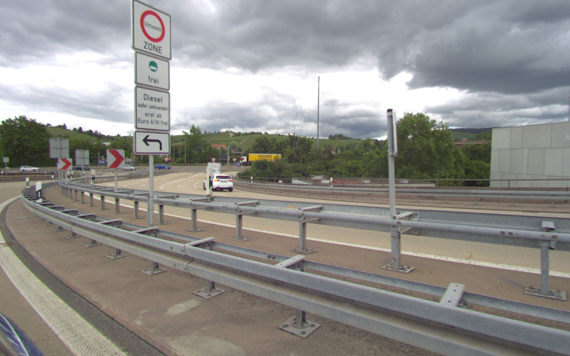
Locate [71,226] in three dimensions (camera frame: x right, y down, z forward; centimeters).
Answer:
(-565, 124, 863)

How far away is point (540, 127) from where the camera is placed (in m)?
55.8

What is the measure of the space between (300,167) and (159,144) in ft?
241

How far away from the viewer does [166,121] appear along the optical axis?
20.3 feet

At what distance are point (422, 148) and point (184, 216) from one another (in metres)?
56.6

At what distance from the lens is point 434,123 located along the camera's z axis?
60.9 meters

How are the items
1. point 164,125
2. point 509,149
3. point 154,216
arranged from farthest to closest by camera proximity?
point 509,149 > point 154,216 > point 164,125

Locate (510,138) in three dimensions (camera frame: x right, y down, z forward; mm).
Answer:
(41334, -7134, 61689)

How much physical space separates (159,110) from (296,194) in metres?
19.2

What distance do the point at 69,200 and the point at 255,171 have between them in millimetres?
55387

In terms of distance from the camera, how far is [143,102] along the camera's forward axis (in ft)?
19.0

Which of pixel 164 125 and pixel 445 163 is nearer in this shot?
pixel 164 125

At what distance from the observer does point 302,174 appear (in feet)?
258

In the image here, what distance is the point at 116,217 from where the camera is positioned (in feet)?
26.3

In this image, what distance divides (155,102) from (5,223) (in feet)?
24.8

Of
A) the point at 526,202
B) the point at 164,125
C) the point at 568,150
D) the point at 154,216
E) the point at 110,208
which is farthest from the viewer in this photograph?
the point at 568,150

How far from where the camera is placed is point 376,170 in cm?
6384

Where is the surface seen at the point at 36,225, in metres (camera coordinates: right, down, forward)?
(-6.91, 1.28, 9.07)

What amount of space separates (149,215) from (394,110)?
22.3ft

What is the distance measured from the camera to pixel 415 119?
206 ft

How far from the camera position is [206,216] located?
9.05 metres

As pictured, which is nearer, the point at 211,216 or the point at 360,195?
the point at 211,216

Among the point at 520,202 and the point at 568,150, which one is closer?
the point at 520,202
